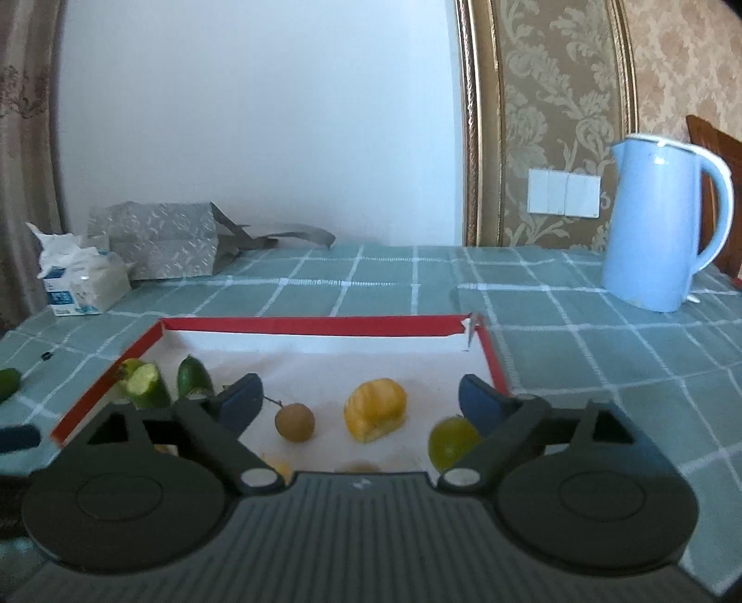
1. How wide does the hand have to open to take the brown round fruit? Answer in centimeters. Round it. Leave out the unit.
3
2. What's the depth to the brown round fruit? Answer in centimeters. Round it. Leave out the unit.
21
